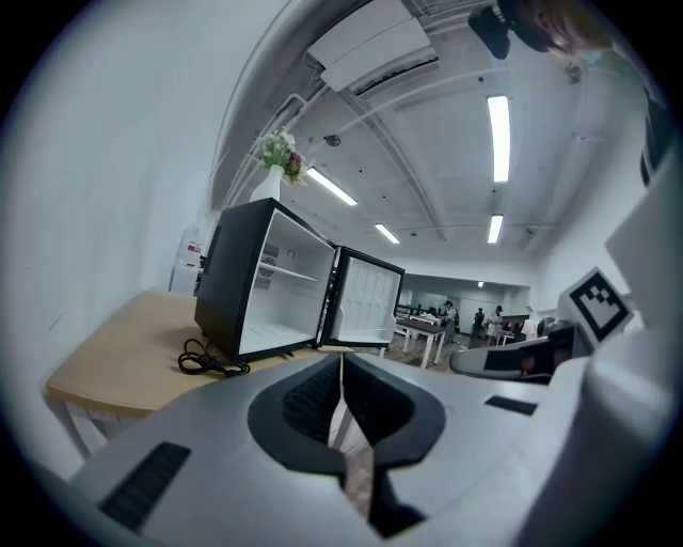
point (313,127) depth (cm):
225.4
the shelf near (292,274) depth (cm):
57.4
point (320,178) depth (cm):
267.2
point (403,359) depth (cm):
274.3
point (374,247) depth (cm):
538.1
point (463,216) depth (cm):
343.1
